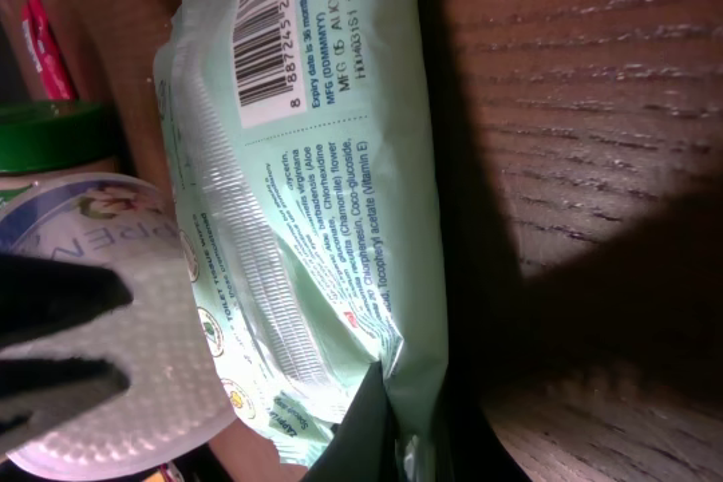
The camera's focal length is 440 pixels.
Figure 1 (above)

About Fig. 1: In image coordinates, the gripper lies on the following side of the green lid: right.
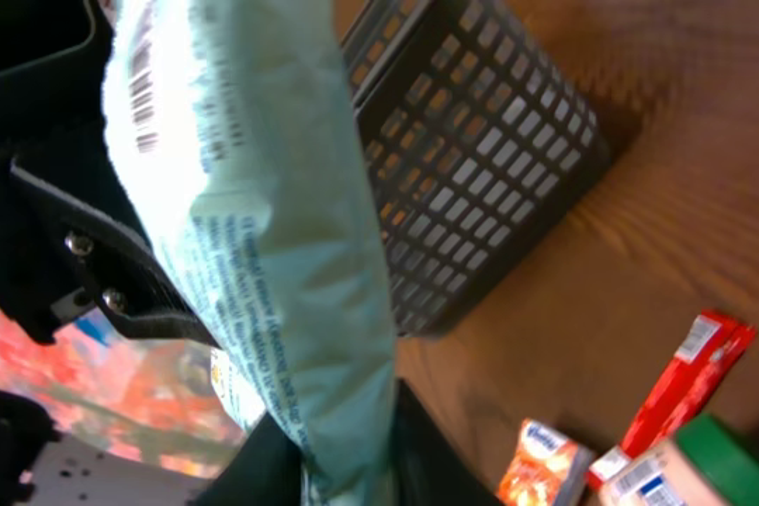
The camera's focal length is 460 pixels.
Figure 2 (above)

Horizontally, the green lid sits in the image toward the right.
